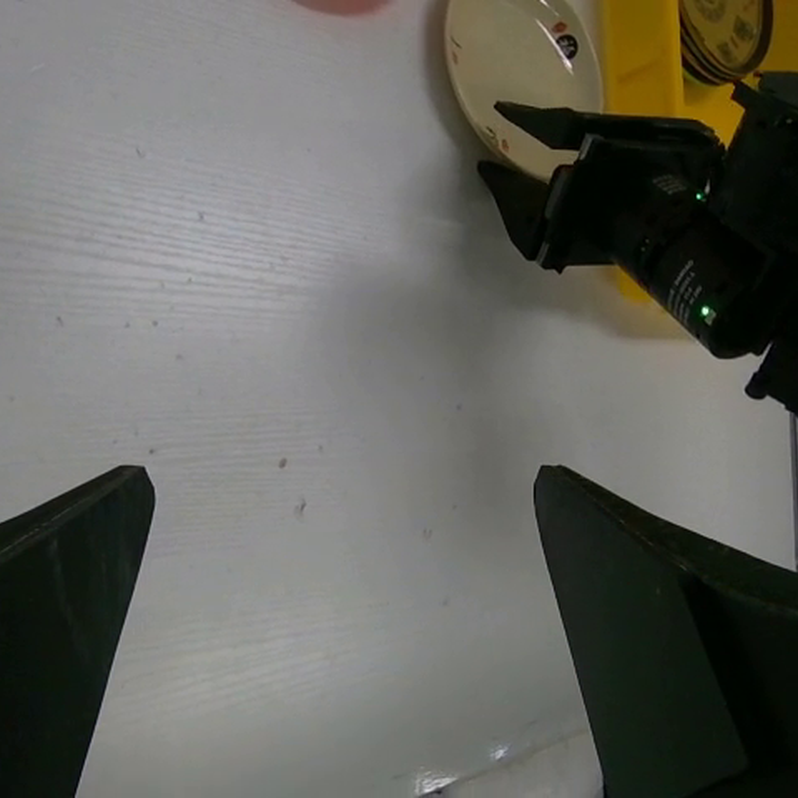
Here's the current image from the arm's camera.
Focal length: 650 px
(1) Determine the axial distance between the fingertips and the plate located at (517, 50). (Unit: cm)
Solution: Around 40.3 cm
(2) Left or right of the gripper: the plate located at (517, 50)?
Solution: Right
